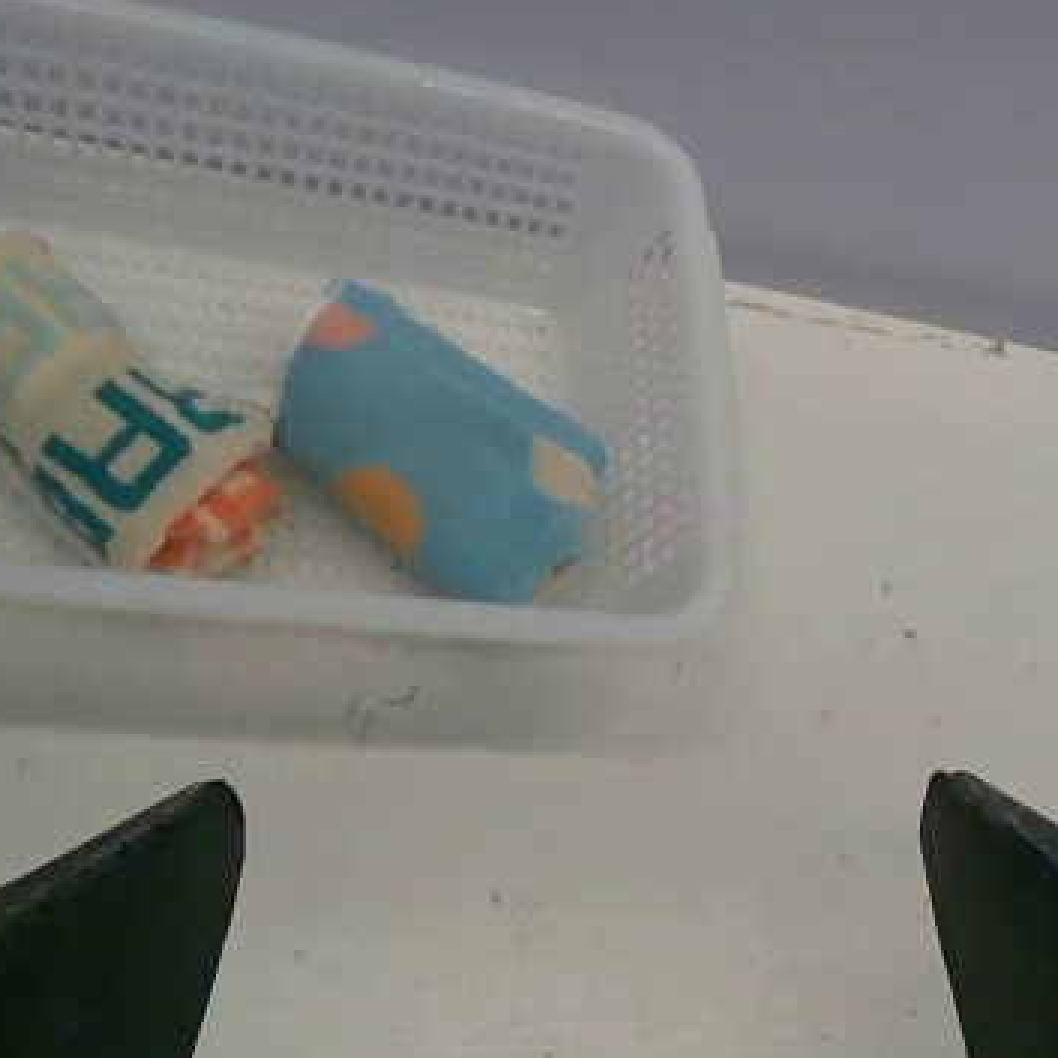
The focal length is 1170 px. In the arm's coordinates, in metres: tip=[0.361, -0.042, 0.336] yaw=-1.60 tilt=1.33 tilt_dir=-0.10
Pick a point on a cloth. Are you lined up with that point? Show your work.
Cloth: at (472, 478)
Going straight down, the gripper lands at: (351, 1055)
Error right in the picture ≈ 0.018 m
Error up in the picture ≈ 0.212 m
Picture right, in the arm's axes = (cos(yaw), sin(yaw)) = (cos(-1.60), sin(-1.60)) = (-0.029, -1.000)
Picture up, in the arm's axes = (-sin(yaw), cos(yaw)) = (1.000, -0.029)
Move = error right × picture right + error up × picture up = 0.018 × (-0.029, -1.000) + 0.212 × (1.000, -0.029) = (0.211, -0.024) m
Target = tip + move = (0.361, -0.042) + (0.211, -0.024) = (0.572, -0.066) m
Length of the move = √(0.211² + (-0.024)²) = 0.212 m
Lined up (within 0.02 m)? 0.212 ≥ 0.02, so no
